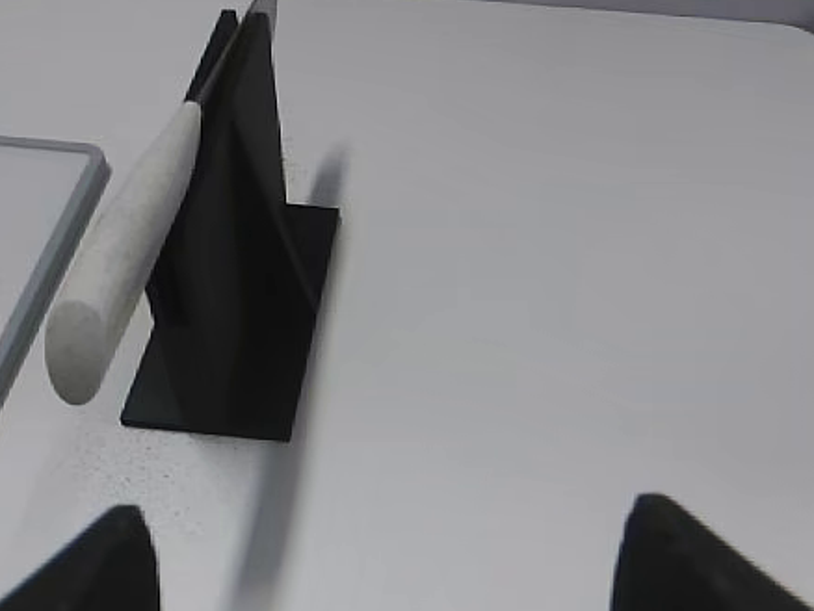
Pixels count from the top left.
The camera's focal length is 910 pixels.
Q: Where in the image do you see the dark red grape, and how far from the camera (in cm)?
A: I don't see the dark red grape anywhere in the frame.
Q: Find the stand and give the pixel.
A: (240, 286)
